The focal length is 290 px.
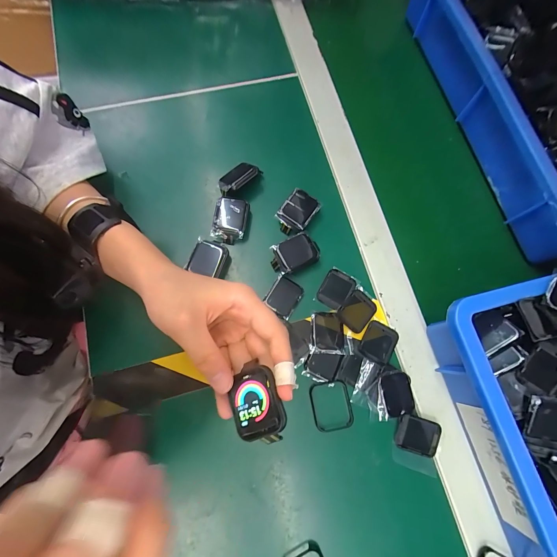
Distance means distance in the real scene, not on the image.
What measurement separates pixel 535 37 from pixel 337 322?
0.376 metres

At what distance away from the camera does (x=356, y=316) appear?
0.985 ft

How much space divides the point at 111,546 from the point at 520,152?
44.2 centimetres

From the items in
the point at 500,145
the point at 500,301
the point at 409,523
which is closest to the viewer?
the point at 500,301

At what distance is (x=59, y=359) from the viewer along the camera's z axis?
1.032ft

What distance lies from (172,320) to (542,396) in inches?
11.21

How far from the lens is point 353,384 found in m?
0.283

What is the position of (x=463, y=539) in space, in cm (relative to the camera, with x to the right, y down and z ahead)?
(16.4, 23.2, 25.6)

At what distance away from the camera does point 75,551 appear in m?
0.084

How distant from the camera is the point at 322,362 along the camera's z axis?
0.286 m

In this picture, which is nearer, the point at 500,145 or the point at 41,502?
the point at 41,502

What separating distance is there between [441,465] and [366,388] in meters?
0.097

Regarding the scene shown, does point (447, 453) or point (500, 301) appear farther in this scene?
point (447, 453)

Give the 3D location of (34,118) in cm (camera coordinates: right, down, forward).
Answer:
(-20.7, -13.5, 24.4)

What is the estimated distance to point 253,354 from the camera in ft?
0.707

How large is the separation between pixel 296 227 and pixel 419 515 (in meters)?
0.295

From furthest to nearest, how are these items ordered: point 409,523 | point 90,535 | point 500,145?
1. point 500,145
2. point 409,523
3. point 90,535

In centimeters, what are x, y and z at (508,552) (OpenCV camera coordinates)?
(20.1, 24.0, 25.2)

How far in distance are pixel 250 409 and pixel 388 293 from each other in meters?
0.195

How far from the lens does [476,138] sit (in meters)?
0.353

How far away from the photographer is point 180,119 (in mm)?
515

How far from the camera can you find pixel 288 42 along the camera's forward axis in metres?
0.402

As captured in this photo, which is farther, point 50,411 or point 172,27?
point 172,27
